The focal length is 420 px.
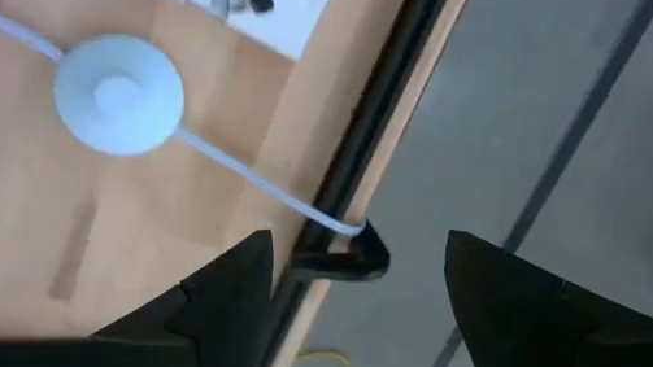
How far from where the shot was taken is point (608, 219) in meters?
1.72

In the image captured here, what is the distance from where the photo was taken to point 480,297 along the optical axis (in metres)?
0.09

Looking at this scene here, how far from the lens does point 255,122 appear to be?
286mm

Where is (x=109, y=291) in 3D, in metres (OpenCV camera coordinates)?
(-0.157, 0.078, 0.304)

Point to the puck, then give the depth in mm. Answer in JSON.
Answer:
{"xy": [117, 94], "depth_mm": 231}

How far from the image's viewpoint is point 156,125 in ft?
0.81

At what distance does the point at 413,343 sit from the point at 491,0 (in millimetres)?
1265

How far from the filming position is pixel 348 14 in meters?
0.28

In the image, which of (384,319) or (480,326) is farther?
(384,319)

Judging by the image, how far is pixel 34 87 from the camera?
0.799 ft

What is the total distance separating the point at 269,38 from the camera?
25.4 cm

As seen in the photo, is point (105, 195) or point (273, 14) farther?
point (105, 195)

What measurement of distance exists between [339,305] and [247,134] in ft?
4.27

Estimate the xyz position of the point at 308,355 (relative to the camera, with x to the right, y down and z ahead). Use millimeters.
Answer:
(-67, 634, 1550)

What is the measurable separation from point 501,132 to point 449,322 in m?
0.79

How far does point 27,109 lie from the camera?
247mm

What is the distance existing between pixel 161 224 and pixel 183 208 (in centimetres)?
2.0

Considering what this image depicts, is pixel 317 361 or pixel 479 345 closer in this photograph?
pixel 479 345
